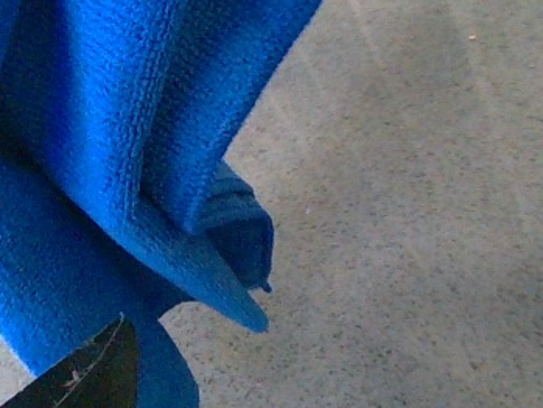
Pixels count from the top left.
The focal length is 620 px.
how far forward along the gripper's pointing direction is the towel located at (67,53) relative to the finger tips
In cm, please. About 4.1 cm, forward only.
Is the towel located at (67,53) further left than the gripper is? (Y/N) Y
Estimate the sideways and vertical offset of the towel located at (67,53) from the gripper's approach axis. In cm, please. It's 5.8 cm to the left and 3.5 cm up in the gripper's frame.
